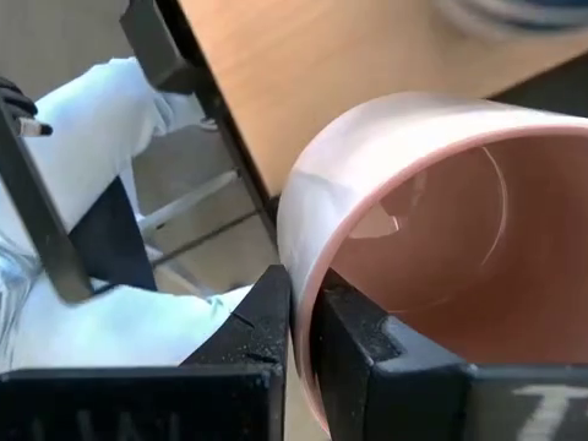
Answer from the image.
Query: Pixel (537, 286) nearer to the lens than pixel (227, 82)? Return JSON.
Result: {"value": true}
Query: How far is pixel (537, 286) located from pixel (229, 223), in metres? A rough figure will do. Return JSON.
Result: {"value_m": 1.16}
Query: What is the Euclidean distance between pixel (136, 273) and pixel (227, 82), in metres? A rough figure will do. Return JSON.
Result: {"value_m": 0.61}
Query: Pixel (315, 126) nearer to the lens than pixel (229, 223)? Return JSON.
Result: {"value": true}
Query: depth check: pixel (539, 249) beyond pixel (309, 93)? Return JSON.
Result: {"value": false}
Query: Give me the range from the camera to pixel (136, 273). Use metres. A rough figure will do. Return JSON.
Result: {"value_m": 0.73}
